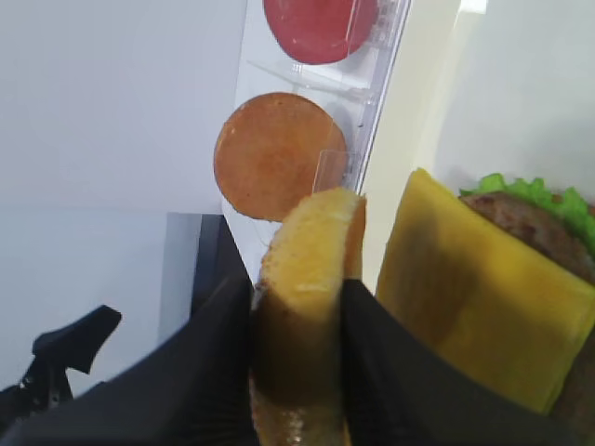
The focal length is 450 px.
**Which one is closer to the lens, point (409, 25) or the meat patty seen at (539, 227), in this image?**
meat patty seen at (539, 227)

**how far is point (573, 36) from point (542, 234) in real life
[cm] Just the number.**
9.1

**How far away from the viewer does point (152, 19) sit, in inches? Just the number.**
26.6

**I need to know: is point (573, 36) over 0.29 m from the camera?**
no

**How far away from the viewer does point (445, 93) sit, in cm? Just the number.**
24.2

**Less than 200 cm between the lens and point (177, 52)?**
yes

